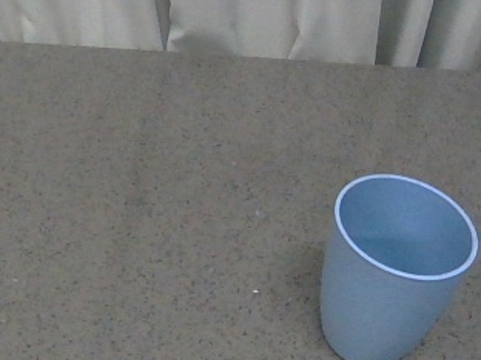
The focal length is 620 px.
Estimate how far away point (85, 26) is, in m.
0.670
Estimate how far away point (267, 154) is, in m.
0.552
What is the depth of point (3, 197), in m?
0.484
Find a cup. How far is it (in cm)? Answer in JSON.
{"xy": [401, 250], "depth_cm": 38.0}
